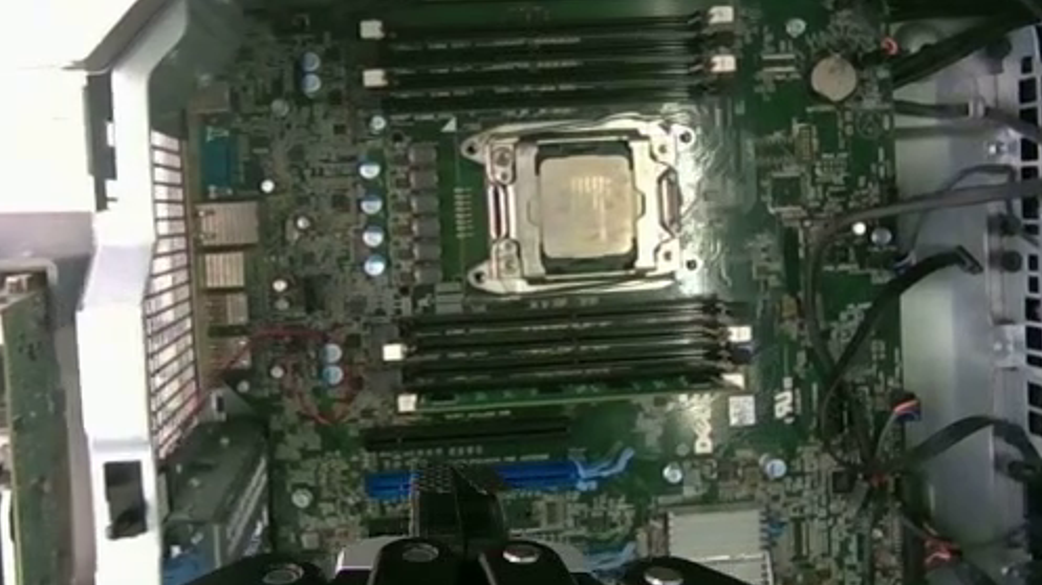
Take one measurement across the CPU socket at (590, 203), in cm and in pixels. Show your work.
Real size ≈ 8.3 cm
Edge pixels: (489, 207), (680, 200)
Size in the image = √((680 - 489)² + (207 - 200)²) = 191 px
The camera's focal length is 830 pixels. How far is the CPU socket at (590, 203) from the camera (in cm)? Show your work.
Depth = focal length × real size / size in the image = 830 × 8.3 / 191 = 36.1 cm
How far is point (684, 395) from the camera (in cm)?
36.4
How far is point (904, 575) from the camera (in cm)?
37.0
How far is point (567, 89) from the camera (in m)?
0.356
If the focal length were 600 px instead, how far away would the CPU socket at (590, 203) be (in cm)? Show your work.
Depth = focal length × real size / size in the image = 600 × 8.3 / 191 = 26.1 cm
